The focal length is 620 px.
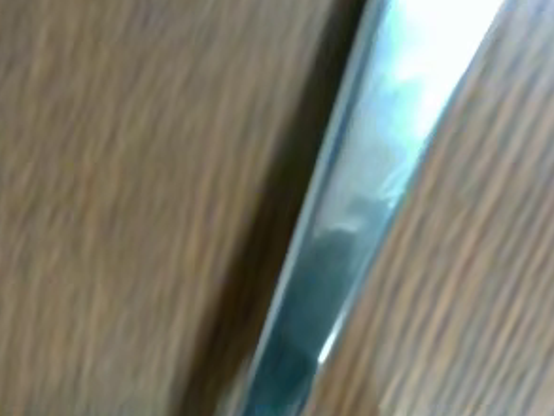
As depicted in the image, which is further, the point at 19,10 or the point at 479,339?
the point at 479,339

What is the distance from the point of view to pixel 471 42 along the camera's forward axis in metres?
0.076

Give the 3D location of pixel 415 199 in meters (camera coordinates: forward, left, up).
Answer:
(0.086, -0.018, 0.001)

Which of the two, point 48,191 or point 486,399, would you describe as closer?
point 48,191

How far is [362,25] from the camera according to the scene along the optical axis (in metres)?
0.074

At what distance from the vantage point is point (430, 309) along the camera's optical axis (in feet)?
0.302

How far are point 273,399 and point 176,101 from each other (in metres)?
0.044

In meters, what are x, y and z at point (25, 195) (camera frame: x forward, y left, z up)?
(0.076, 0.032, 0.002)

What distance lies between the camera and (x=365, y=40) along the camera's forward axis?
0.074 meters

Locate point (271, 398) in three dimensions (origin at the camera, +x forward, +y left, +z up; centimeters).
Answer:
(8.8, 0.1, -2.7)

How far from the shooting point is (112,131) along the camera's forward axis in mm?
75

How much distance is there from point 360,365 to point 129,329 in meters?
0.035

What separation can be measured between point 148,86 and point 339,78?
0.023 metres

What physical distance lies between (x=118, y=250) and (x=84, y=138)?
0.61 inches

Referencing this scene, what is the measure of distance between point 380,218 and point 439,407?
3.7 cm

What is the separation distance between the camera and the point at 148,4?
0.071 m

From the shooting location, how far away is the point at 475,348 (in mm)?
96

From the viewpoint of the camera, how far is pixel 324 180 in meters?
0.078

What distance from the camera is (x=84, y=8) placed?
70 mm
